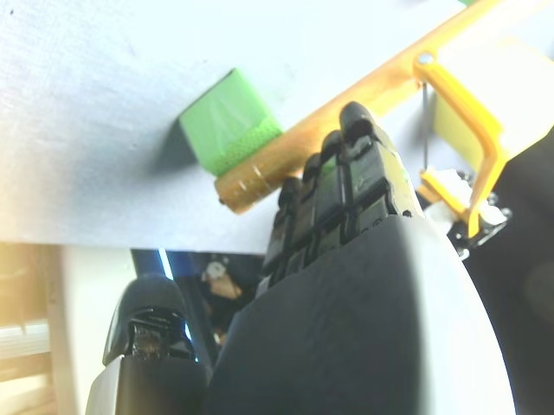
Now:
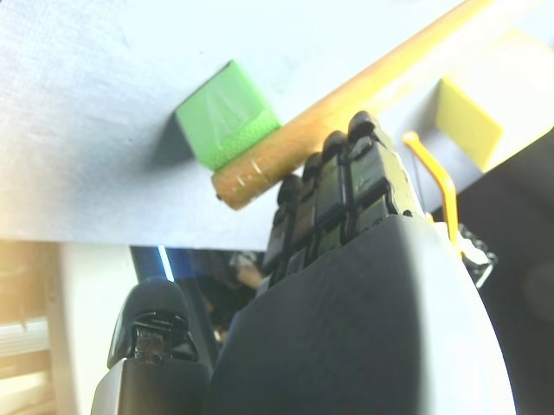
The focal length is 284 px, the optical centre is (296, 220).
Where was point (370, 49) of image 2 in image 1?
[369, 57]
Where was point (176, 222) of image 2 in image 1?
[178, 225]
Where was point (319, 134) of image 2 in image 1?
[319, 139]
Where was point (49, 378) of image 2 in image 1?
[50, 380]
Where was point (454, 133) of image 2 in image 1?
[450, 137]
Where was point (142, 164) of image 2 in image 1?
[146, 169]
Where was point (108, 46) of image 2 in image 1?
[115, 55]
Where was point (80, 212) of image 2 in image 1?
[84, 215]
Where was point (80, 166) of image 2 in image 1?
[85, 171]
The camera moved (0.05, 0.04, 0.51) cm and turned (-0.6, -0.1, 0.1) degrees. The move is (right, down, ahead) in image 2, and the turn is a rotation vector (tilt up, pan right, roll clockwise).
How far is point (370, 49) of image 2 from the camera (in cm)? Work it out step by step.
Match in image 1: (369, 57)
Lens distortion: small
With the camera's turn undone = (369, 57) rotated by (0.6, 0.1, -0.1) degrees = (370, 53)
Parallax in y = 53 - 49 = 4 px, too small to triangulate
Depth ≈ 25.8 cm
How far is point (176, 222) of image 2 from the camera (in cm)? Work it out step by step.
Match in image 1: (178, 225)
Lens distortion: small
With the camera's turn undone = (178, 225) rotated by (0.6, 0.1, -0.1) degrees = (179, 222)
Parallax in x = 179 - 176 = 3 px, too small to triangulate
Depth ≈ 31.5 cm
